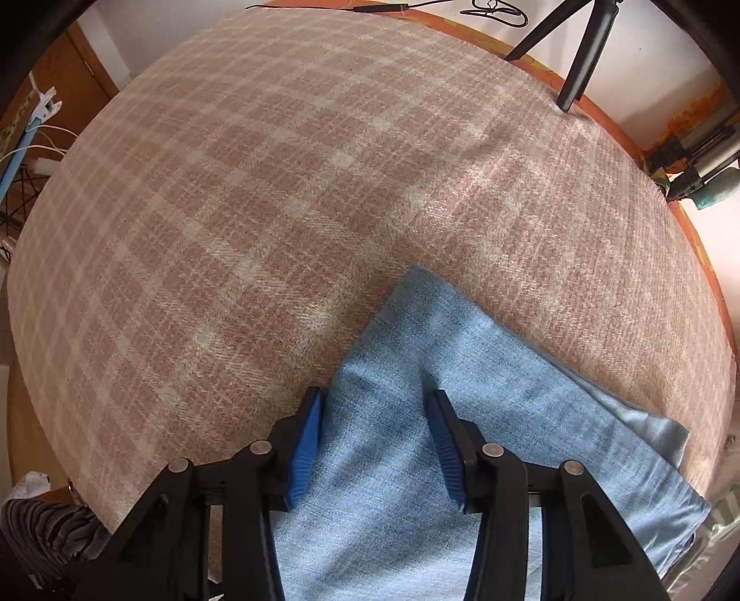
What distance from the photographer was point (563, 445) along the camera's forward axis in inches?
4.54

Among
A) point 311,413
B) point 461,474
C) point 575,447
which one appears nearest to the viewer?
point 461,474

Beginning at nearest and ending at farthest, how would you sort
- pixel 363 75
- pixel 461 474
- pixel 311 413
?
pixel 461 474, pixel 311 413, pixel 363 75

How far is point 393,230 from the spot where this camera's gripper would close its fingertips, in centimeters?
9.0

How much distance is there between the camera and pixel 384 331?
0.12m

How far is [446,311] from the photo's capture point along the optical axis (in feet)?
0.39

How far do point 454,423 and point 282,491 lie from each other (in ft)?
0.19

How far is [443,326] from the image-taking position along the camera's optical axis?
11.8cm

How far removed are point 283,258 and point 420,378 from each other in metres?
0.10

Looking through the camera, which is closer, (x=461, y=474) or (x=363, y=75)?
(x=461, y=474)

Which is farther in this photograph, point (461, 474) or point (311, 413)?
point (311, 413)

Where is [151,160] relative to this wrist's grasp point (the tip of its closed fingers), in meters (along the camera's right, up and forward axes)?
(-0.187, 0.170, 0.027)

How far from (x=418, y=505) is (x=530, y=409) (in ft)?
0.23

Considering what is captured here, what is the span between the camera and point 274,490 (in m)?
0.06

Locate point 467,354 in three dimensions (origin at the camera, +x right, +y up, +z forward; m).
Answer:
(0.040, -0.015, 0.117)

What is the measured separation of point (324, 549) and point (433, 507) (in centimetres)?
5.4

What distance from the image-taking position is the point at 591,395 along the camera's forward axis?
0.391 ft

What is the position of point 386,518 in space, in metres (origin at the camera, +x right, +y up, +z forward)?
(0.006, -0.087, 0.103)

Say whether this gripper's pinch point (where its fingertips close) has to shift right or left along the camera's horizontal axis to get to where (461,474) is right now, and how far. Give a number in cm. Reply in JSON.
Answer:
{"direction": "right", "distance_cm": 2.2}

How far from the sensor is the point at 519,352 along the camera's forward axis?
0.393ft

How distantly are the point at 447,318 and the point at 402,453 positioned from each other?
6.0 cm

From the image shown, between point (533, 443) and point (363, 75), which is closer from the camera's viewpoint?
point (533, 443)

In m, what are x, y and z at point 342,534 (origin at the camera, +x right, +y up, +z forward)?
(-0.014, -0.096, 0.100)

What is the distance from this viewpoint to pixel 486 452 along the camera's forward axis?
0.223ft

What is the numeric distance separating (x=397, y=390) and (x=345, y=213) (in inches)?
4.01

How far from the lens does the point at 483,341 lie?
118mm

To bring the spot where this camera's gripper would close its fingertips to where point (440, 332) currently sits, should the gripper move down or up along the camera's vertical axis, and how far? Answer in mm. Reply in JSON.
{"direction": "up", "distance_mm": 31}
